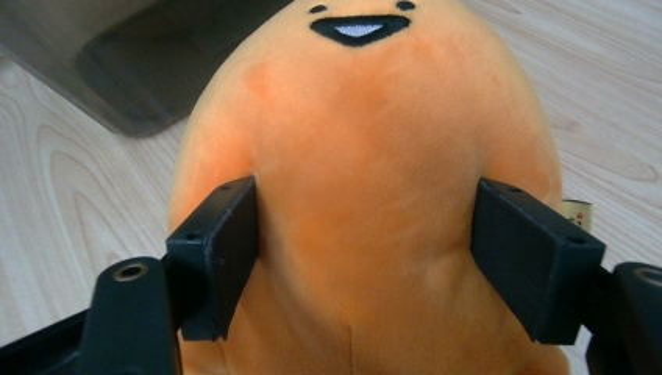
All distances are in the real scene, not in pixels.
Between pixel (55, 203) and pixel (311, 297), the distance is 0.182 m.
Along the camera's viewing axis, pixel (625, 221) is 0.154 m out.
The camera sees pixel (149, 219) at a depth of 0.180 m.
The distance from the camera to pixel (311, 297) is 0.093 m.
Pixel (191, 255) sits 0.064 m from the camera.
